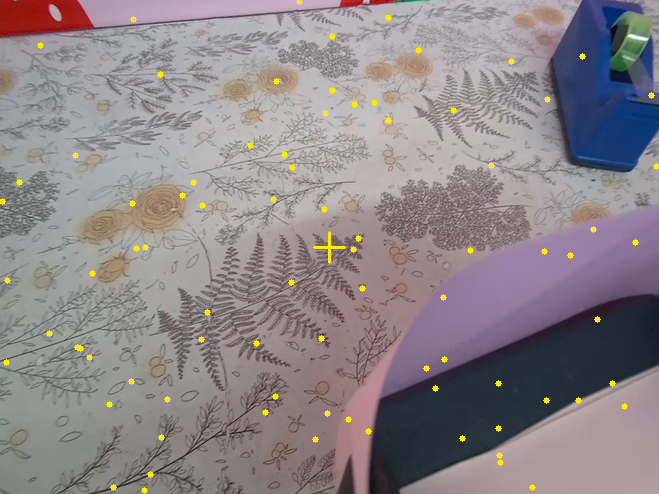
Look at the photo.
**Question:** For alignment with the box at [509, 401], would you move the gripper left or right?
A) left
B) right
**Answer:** B

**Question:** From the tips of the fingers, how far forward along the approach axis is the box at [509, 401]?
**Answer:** 23 millimetres

